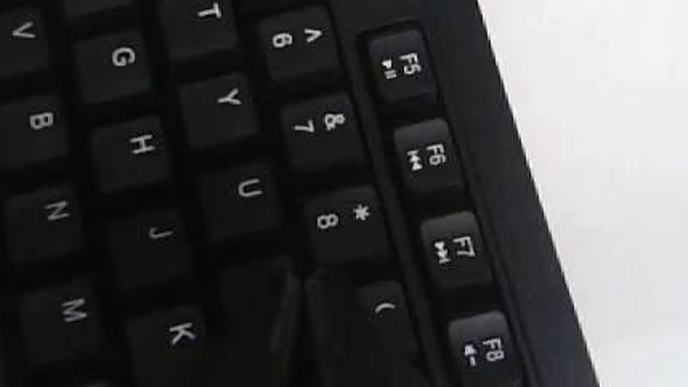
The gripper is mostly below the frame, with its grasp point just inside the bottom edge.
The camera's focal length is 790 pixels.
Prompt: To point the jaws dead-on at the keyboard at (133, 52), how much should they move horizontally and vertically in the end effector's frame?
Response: 1.3in left / 1.4in up

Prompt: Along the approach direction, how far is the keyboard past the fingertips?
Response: ~2.3in

